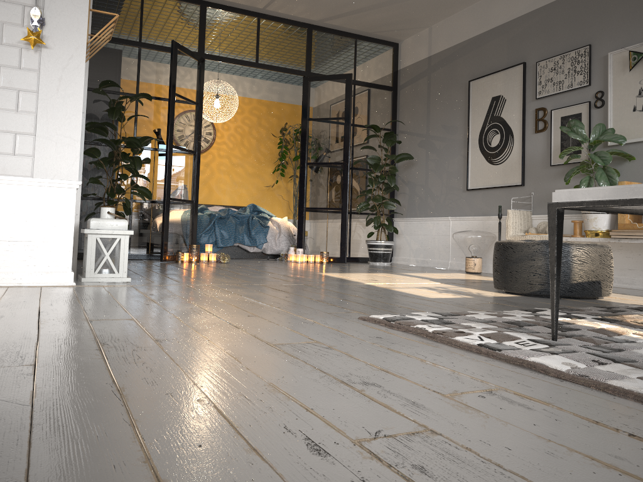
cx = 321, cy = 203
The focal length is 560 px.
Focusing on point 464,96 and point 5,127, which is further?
point 464,96

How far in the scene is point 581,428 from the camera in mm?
1004

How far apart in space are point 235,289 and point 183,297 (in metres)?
0.51

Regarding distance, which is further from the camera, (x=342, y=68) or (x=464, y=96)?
(x=342, y=68)

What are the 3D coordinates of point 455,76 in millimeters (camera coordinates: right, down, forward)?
(1566, -1474, 6489)

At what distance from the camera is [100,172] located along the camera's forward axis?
5866mm

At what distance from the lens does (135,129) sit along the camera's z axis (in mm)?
6031

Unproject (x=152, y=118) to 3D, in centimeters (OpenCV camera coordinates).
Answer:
(-186, -93, 612)

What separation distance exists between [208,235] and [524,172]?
12.0 ft

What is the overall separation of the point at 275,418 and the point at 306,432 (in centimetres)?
9

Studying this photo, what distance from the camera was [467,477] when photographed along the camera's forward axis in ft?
2.56

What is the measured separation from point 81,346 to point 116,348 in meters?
0.10

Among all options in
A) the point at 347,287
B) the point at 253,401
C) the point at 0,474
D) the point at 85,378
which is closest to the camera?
the point at 0,474

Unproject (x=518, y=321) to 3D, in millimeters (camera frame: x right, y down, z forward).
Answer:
(767, 459, 2158)

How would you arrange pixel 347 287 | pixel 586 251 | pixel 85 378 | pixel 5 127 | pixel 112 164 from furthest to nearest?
pixel 112 164 > pixel 347 287 > pixel 586 251 > pixel 5 127 > pixel 85 378

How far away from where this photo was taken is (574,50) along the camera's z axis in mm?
4985

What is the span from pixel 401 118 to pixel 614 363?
6184 mm

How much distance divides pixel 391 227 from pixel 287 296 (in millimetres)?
3946

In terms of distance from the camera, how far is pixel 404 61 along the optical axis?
7.47m

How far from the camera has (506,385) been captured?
1.28m

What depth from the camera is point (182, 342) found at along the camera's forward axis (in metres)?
1.66

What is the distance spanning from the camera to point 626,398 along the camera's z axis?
3.97 feet

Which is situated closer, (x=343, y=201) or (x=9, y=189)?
(x=9, y=189)
